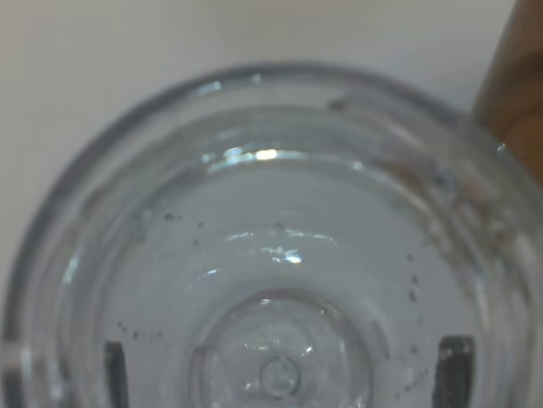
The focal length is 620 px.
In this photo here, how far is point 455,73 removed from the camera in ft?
0.677

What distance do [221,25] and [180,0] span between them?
18mm

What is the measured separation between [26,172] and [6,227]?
18 mm

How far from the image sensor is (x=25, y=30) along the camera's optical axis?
20.9 centimetres

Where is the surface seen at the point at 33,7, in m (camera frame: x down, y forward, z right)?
(-0.067, 0.213, -0.081)

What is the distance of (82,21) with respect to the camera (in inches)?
8.33

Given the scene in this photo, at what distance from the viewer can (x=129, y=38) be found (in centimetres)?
20.9

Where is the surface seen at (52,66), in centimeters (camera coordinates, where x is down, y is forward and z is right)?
(-4.5, 20.3, -7.1)

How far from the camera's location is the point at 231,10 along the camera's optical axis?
8.44 inches

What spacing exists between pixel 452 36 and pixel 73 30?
0.418 ft

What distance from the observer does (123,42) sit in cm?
20.8

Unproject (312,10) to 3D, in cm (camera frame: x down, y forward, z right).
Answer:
(-6.6, 21.5, 1.4)

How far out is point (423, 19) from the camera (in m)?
0.215

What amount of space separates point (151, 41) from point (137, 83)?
0.017 metres

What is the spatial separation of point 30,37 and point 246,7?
73mm

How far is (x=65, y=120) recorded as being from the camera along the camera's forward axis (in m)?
0.195

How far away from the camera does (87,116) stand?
19.6cm
